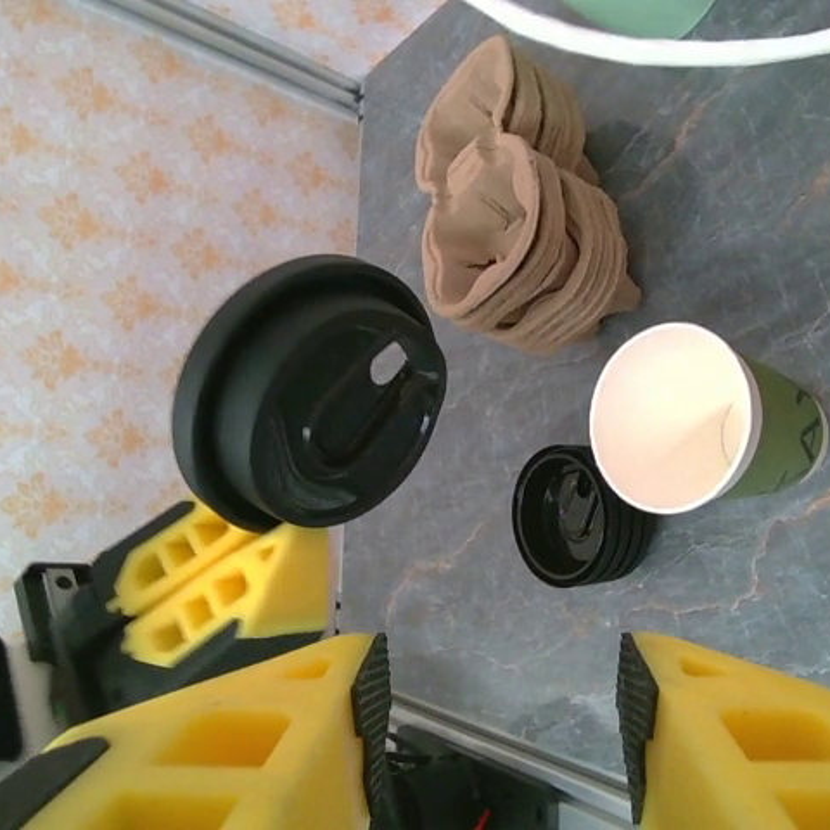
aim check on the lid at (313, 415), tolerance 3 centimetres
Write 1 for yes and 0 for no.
0

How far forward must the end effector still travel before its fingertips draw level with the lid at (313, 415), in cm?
10 centimetres

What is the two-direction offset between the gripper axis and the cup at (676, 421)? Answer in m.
right 0.10 metres / down 0.10 metres

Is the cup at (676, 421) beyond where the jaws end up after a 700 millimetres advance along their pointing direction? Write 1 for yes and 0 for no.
0

